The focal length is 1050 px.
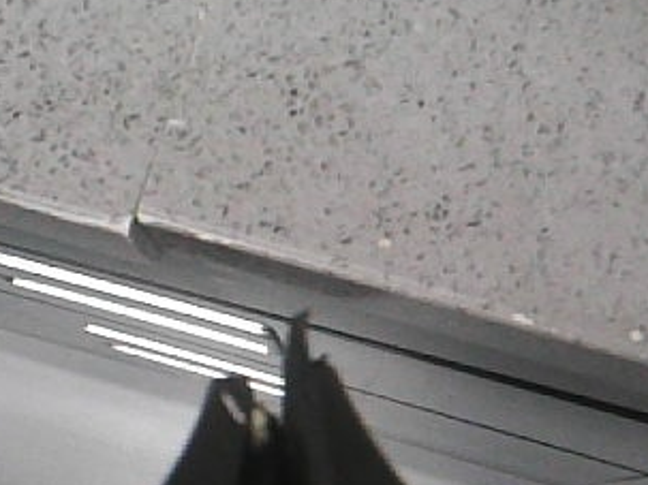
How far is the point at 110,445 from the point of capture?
1.028 metres

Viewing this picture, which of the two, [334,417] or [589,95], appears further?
[589,95]

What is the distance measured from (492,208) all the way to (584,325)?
34 mm

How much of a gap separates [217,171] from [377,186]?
1.57 inches

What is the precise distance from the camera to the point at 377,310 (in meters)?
0.278

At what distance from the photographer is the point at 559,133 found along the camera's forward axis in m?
0.260

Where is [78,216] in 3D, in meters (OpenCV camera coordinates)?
(-0.061, -0.006, 0.259)

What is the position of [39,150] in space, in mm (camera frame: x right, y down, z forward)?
(-72, -23, 263)

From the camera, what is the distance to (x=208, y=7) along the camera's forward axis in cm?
27.1

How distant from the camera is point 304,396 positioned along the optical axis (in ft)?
0.348

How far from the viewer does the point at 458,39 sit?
0.267 meters

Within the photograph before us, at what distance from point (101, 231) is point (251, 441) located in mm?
174

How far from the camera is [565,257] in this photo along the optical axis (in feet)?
0.828

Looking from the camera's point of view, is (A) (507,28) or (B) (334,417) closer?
(B) (334,417)

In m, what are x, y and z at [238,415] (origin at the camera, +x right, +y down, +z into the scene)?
(-0.008, 0.017, 0.102)

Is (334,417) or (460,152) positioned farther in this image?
(460,152)

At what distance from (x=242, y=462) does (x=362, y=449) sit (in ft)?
0.035

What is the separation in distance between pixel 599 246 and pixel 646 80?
4.4 cm

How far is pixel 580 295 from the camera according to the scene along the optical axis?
25.0cm

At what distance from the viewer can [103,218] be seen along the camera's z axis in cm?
25.9
